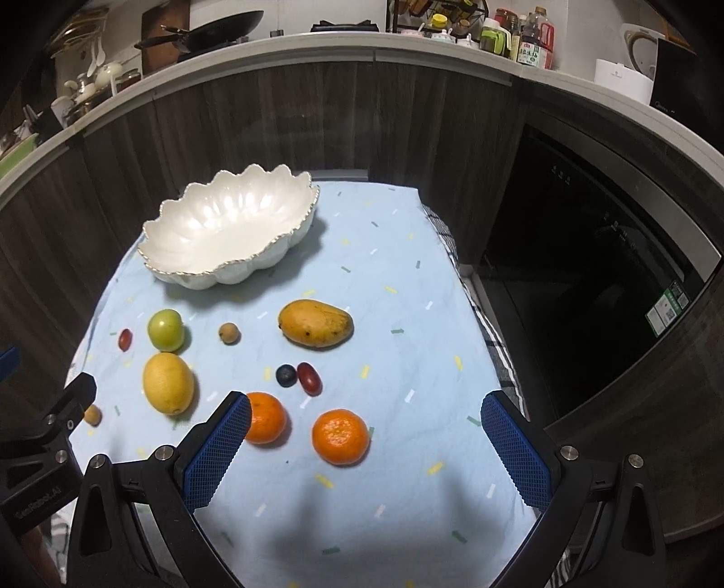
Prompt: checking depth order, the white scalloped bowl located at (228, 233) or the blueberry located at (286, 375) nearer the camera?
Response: When the white scalloped bowl located at (228, 233) and the blueberry located at (286, 375) are compared by distance to the camera, the closer is the blueberry.

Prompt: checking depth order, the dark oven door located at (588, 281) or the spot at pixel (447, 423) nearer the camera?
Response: When the dark oven door located at (588, 281) and the spot at pixel (447, 423) are compared by distance to the camera, the closer is the spot at pixel (447, 423).

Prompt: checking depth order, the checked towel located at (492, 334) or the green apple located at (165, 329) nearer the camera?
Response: When the checked towel located at (492, 334) and the green apple located at (165, 329) are compared by distance to the camera, the closer is the green apple.

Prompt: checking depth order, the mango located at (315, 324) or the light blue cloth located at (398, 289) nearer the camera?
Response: When the mango located at (315, 324) and the light blue cloth located at (398, 289) are compared by distance to the camera, the closer is the mango.

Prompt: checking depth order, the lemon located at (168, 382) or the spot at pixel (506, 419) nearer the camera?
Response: When the lemon located at (168, 382) and the spot at pixel (506, 419) are compared by distance to the camera, the closer is the spot at pixel (506, 419).

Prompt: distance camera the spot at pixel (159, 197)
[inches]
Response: The spot at pixel (159, 197) is at a depth of 25.7 inches.

